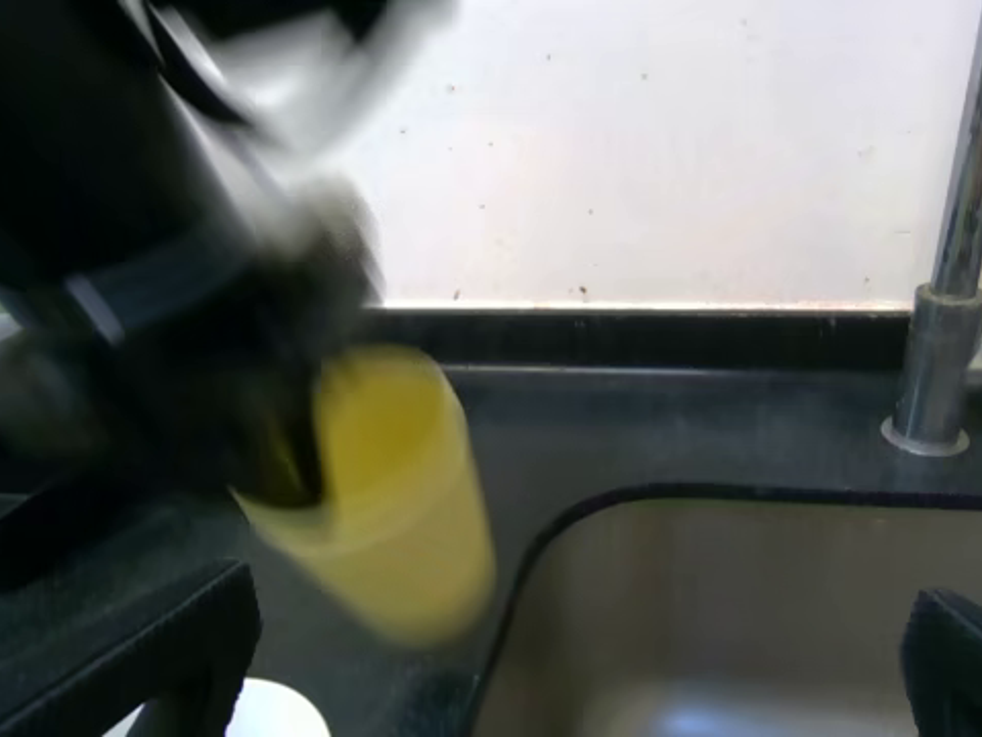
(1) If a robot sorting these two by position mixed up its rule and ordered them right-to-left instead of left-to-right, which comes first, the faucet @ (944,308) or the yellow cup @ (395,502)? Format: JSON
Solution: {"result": "the faucet"}
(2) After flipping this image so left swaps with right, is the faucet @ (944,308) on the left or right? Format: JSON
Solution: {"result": "left"}
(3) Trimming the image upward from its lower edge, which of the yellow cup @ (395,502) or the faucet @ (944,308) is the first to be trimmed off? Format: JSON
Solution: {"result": "the yellow cup"}
